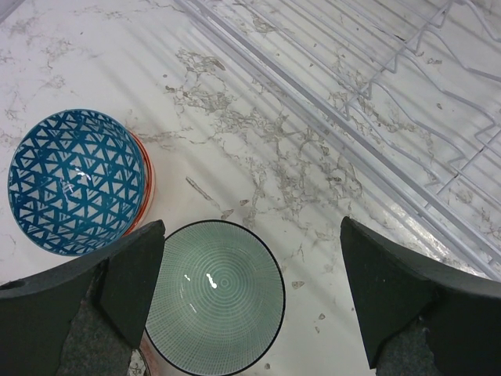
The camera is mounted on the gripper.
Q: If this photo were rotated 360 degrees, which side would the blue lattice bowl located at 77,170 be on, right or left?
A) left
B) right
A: A)
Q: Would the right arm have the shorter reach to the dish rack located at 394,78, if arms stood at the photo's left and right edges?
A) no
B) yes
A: B)
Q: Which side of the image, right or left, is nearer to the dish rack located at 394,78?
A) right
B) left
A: A)
